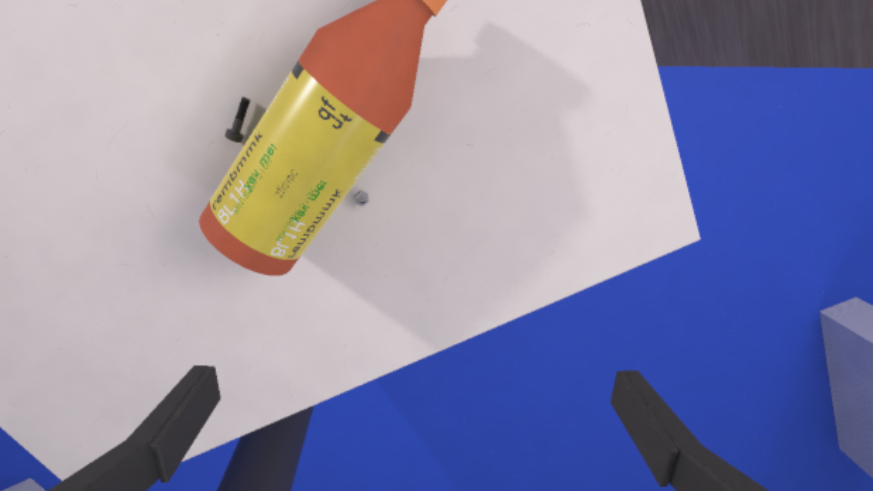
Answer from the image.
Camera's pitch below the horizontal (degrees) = 69
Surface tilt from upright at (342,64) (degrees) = 73
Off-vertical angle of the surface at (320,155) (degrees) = 76
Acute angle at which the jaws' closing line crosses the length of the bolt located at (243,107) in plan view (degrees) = 64
